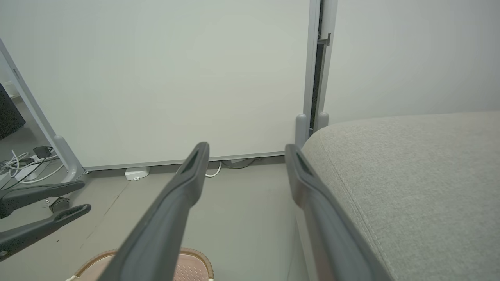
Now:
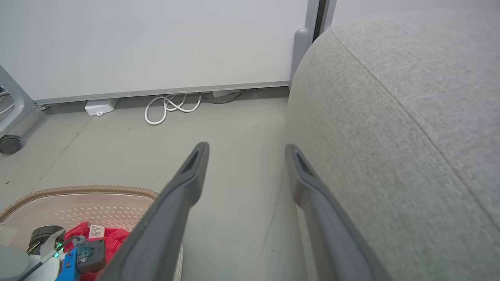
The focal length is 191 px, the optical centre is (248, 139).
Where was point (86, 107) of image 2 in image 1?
[126, 173]
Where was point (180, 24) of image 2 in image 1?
[210, 115]
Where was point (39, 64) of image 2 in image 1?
[96, 141]
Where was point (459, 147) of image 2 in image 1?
[375, 228]
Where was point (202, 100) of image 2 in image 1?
[222, 166]
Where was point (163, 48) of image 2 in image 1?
[196, 130]
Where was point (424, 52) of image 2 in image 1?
[367, 166]
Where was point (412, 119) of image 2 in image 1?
[356, 210]
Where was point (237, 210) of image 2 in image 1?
[256, 267]
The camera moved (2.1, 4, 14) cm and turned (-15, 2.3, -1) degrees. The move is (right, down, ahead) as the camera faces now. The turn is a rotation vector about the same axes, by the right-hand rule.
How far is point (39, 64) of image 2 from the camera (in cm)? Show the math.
Same point in image 1: (96, 141)
Lens distortion: too large to triangulate
Depth ≈ 55.9 cm
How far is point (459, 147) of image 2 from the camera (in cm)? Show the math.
Same point in image 1: (375, 228)
Lens distortion: too large to triangulate
Depth ≈ 9.6 cm
